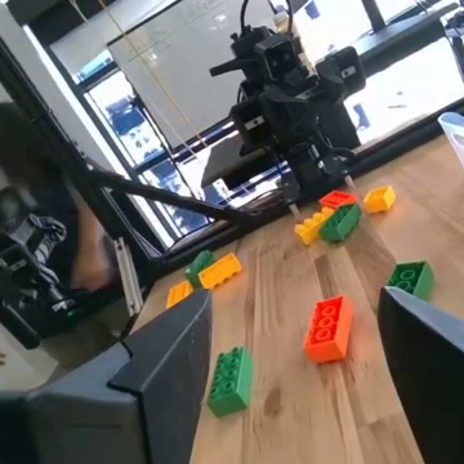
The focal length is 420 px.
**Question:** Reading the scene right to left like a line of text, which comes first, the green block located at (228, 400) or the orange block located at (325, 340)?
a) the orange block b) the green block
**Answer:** a) the orange block

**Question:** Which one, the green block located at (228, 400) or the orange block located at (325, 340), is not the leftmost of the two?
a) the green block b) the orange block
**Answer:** b) the orange block

